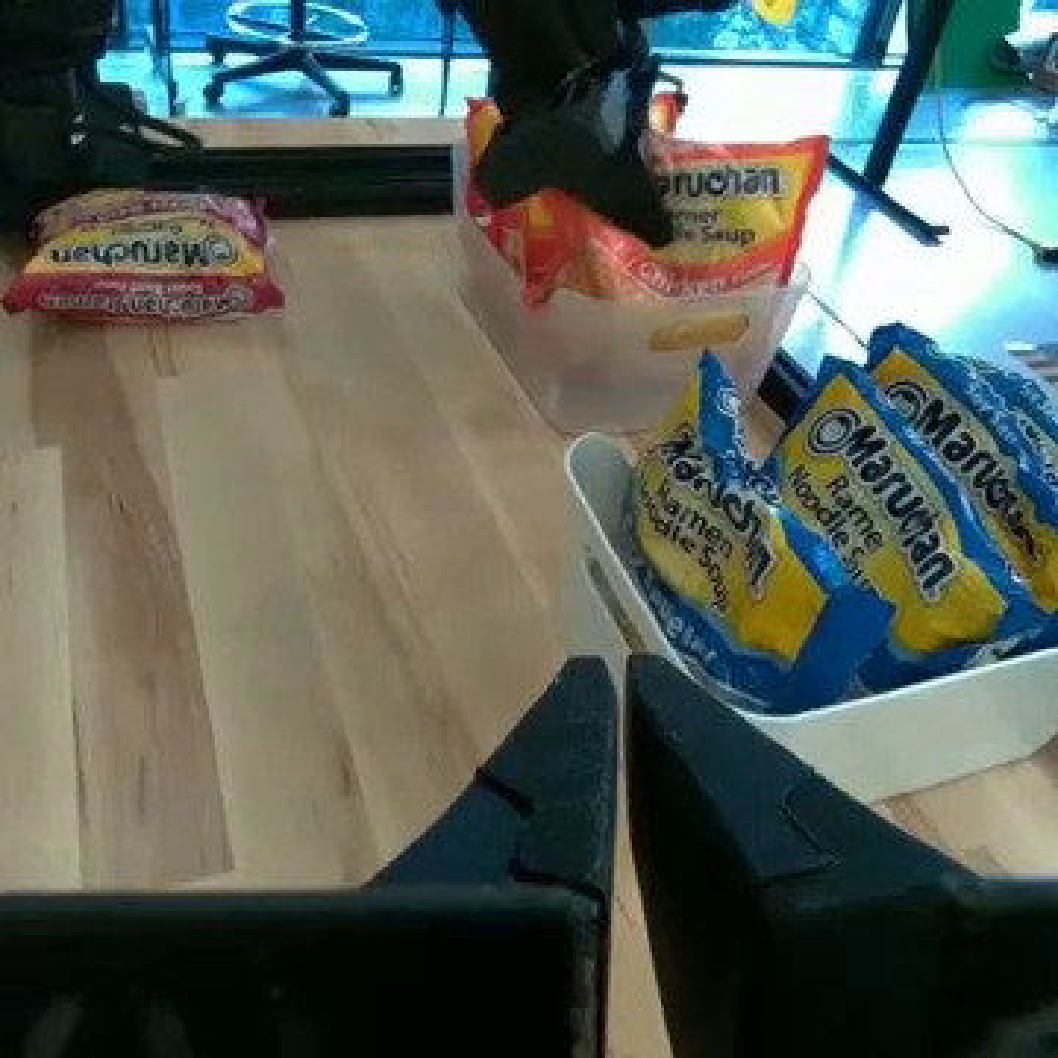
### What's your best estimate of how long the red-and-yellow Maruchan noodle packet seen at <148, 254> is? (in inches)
4.6 in

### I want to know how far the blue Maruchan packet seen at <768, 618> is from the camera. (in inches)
10.8 in

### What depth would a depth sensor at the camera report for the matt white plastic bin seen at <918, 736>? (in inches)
12.1 in

